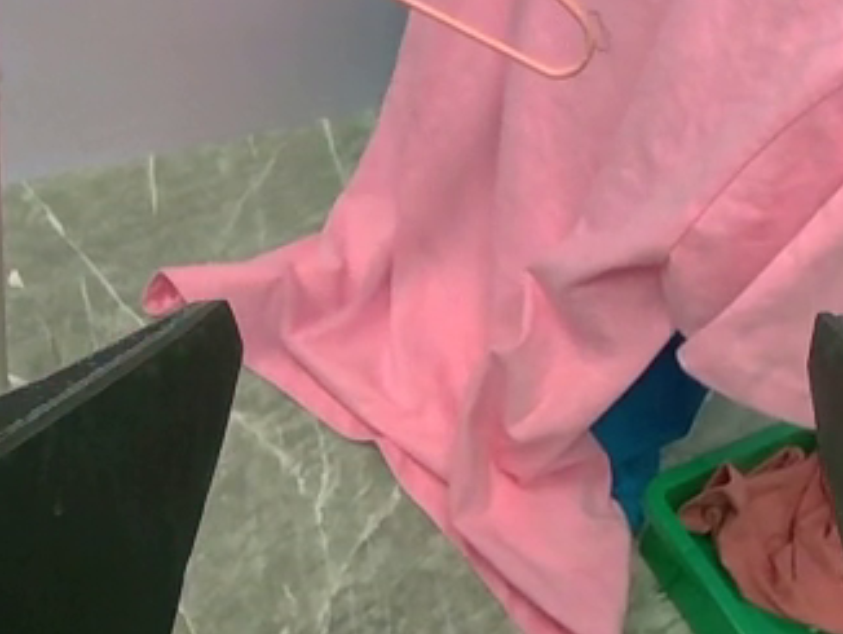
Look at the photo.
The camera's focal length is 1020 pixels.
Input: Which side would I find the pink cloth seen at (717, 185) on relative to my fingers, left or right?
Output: right
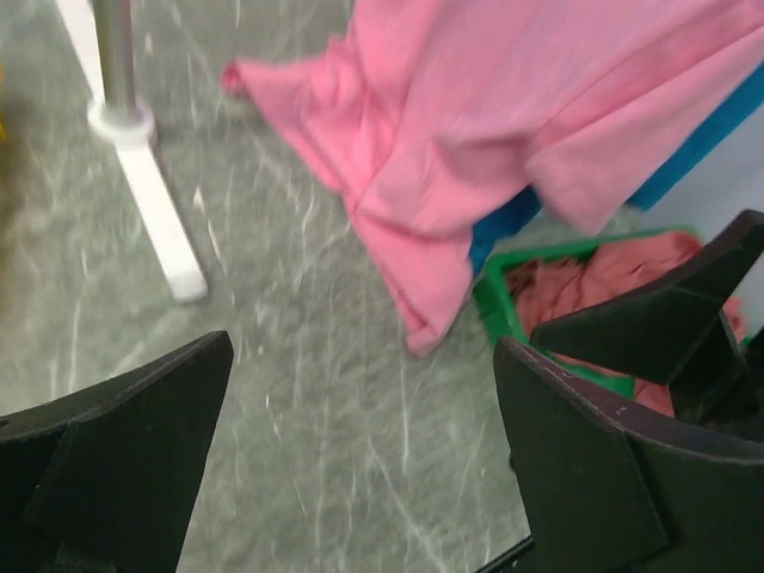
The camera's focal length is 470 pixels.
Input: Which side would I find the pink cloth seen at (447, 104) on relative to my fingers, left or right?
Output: right
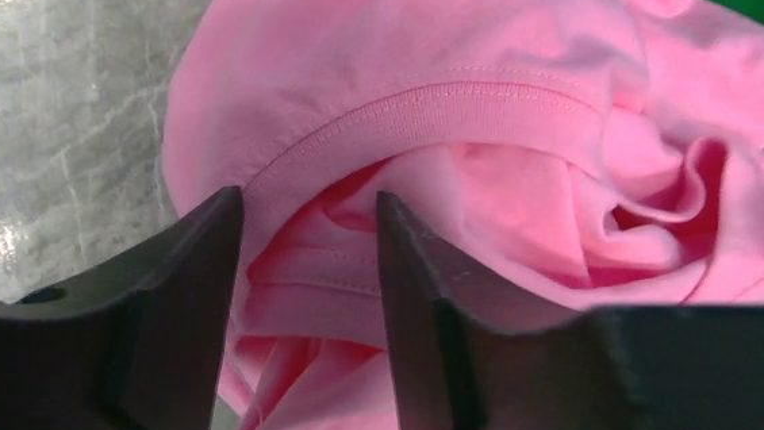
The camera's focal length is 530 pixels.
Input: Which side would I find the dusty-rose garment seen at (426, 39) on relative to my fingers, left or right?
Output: right
